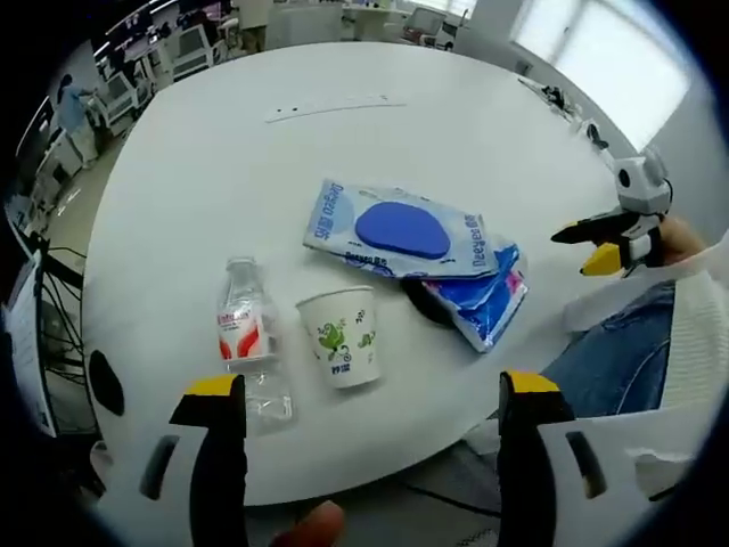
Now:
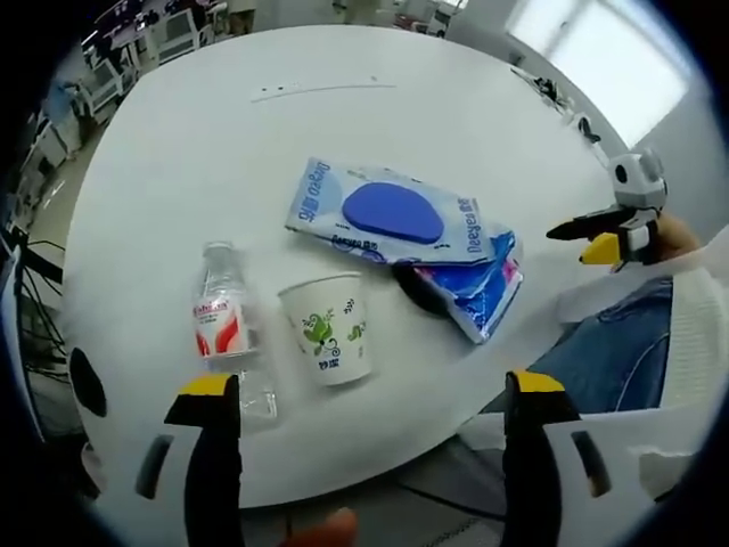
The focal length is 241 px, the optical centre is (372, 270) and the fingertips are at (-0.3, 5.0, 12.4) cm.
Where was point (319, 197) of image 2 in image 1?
[333, 216]
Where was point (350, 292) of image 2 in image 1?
[361, 303]
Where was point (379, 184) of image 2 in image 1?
[390, 203]
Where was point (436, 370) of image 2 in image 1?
[442, 378]
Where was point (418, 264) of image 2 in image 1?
[425, 278]
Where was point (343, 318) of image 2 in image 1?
[354, 327]
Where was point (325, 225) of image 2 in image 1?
[338, 242]
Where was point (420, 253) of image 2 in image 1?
[427, 268]
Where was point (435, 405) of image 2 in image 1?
[441, 410]
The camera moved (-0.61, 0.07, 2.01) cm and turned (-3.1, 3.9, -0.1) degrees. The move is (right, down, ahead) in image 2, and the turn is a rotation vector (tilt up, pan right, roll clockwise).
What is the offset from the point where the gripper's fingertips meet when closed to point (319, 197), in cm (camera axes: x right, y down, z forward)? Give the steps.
In image 1: (333, 216)
Lens distortion: small
With the camera's turn undone = (333, 216) rotated by (3.1, -3.9, 0.1) degrees = (315, 201)
Shift in x = 315 - 319 = -4 px, too small to triangulate
Depth by eye ~ 23.2 cm
Right of the camera ~ -5.3 cm
Down from the camera ~ -7.4 cm
Offset = (right, down, depth) - fingertips = (-5.3, -7.4, 23.2) - (-0.3, 5.0, 12.4) = (-5.0, -12.4, 10.8) cm
If I closed now, would that point be between the fingertips? no
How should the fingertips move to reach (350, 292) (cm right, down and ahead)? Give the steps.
In image 1: (361, 303)
Lens distortion: small
With the camera's turn undone = (361, 303) rotated by (3.1, -3.9, 0.1) degrees = (345, 290)
Shift in x = 345 - 350 = -5 px, too small to triangulate
Depth by eye ~ 18.0 cm
Right of the camera = (x - centre x) * depth / focal length = (350 - 372) * 18.0 / 241 = -1.6 cm
Down from the camera = (y - centre y) * depth / focal length = (292 - 270) * 18.0 / 241 = 1.6 cm
Offset = (right, down, depth) - fingertips = (-1.6, 1.6, 18.0) - (-0.3, 5.0, 12.4) = (-1.3, -3.4, 5.6) cm
If I closed now, would that point be between the fingertips? no
